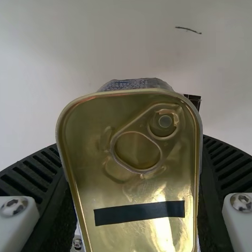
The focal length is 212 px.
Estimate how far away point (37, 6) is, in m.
0.182
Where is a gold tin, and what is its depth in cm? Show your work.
Pixel: (138, 184)
Edges: (63, 166), (199, 166)
Size in the image = 199 − 63 = 136 px
True size ≈ 5.3 cm
Distance = focal length × true size / size in the image = 212 × 5.3 / 136 = 8.3 cm
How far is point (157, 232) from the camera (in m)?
0.090
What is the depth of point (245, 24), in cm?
17.4
